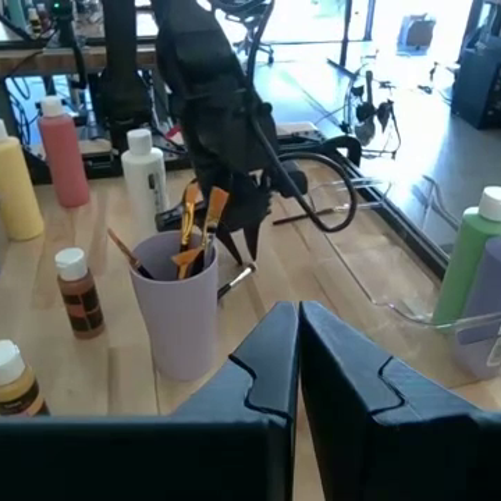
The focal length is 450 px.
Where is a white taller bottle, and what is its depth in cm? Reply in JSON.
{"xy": [144, 157], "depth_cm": 52.9}
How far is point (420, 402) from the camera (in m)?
0.061
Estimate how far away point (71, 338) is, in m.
0.479
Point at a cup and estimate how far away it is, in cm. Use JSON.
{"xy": [177, 301], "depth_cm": 37.8}
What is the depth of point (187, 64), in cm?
42.5
